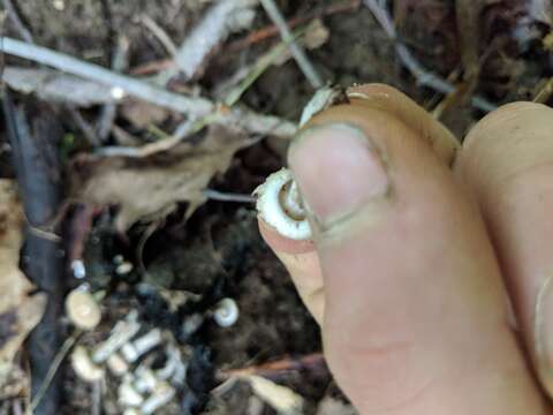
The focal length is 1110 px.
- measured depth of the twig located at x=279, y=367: 0.334 meters.
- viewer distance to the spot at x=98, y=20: 0.344 meters.
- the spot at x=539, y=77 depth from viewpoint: 0.352 meters.
